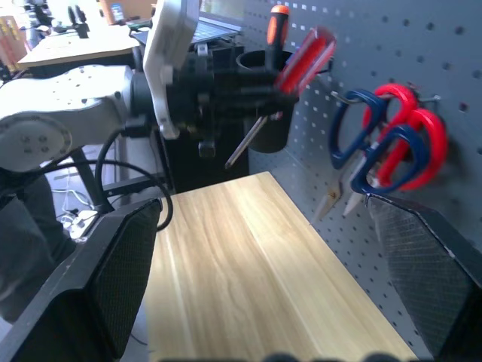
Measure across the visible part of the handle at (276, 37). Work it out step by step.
Real span ≈ 2.2 cm
Edges: (266, 36), (285, 39)
Span in pixels = √((285 − 266)² + (39 − 36)²) = 19 px
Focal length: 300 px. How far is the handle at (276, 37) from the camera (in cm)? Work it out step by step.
Depth = focal length × real span / span in pixels = 300 × 2.2 / 19 = 34.7 cm
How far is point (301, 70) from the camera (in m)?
0.238
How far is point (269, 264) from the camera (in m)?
0.441
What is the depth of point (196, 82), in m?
0.235
